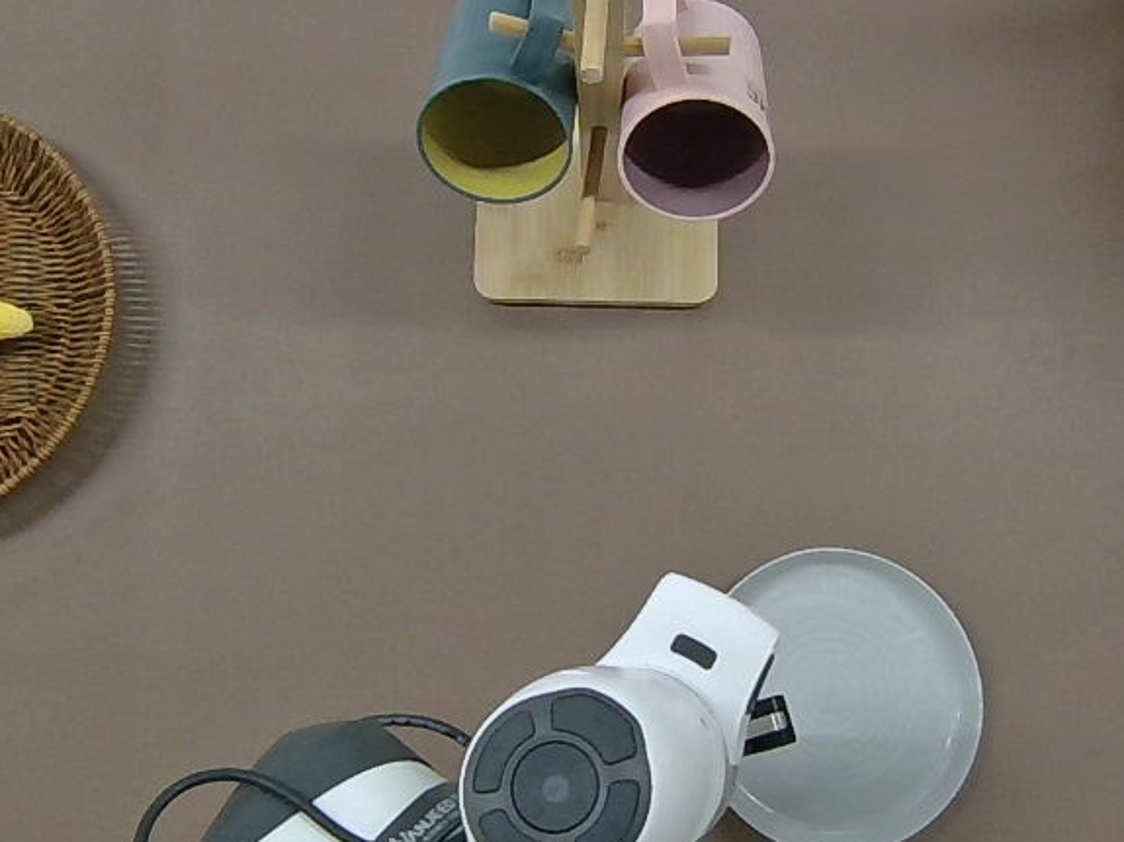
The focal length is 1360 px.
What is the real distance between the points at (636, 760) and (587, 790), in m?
0.020
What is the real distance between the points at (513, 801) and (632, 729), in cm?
5.0
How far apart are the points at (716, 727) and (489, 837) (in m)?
0.151
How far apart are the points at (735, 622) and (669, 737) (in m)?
0.131
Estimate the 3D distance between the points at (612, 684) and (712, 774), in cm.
10.0
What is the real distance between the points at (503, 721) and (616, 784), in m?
0.048
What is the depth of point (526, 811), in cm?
48.2
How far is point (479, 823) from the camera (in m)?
0.484
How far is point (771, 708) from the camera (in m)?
0.737
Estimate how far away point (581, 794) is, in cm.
48.2
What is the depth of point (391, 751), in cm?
57.3
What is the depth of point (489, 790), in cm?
48.6
